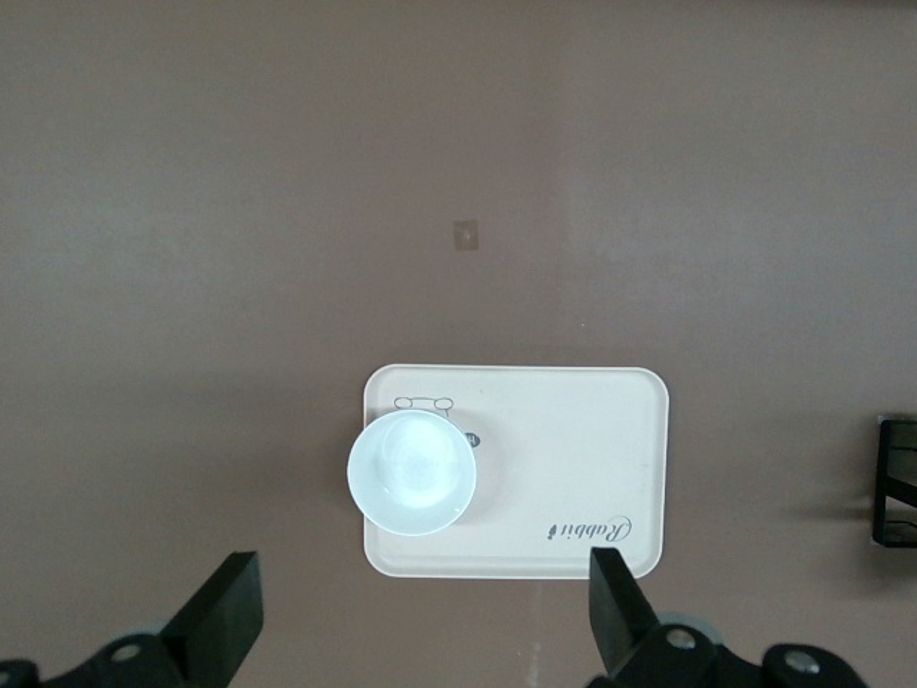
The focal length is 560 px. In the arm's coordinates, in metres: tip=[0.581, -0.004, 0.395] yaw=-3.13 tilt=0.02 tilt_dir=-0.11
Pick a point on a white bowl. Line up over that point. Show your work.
White bowl: pixel (411, 472)
Going straight down, the gripper lands at: (459, 377)
Offset right in the image ~ -0.049 m
Offset up in the image ~ -0.091 m
Image right, in the arm's axes = (cos(yaw), sin(yaw)) = (cos(-3.13), sin(-3.13)) = (-1.000, -0.012)
Image up, in the arm's axes = (-sin(yaw), cos(yaw)) = (0.012, -1.000)
Move = offset right * image right + offset up * image up = -0.049 * (-1.000, -0.012) + (-0.091) * (0.012, -1.000) = (0.048, 0.092) m
Target = tip + move = (0.581, -0.004) + (0.048, 0.092) = (0.629, 0.088) m
Length of the move = sqrt(0.048**2 + 0.092**2) = 0.104 m
Lined up before the move (within 0.02 m)? 0.104 >= 0.02, so no
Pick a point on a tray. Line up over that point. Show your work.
Tray: pixel (568, 440)
Going straight down, the gripper lands at: (459, 377)
Offset right in the image ~ 0.109 m
Offset up in the image ~ -0.066 m
Image right, in the arm's axes = (cos(yaw), sin(yaw)) = (cos(-3.13), sin(-3.13)) = (-1.000, -0.012)
Image up, in the arm's axes = (-sin(yaw), cos(yaw)) = (0.012, -1.000)
Move = offset right * image right + offset up * image up = 0.109 * (-1.000, -0.012) + (-0.066) * (0.012, -1.000) = (-0.110, 0.065) m
Target = tip + move = (0.581, -0.004) + (-0.110, 0.065) = (0.471, 0.061) m
Length of the move = sqrt((-0.110)**2 + 0.065**2) = 0.128 m
Lined up before the move (within 0.02 m)? 0.128 >= 0.02, so no
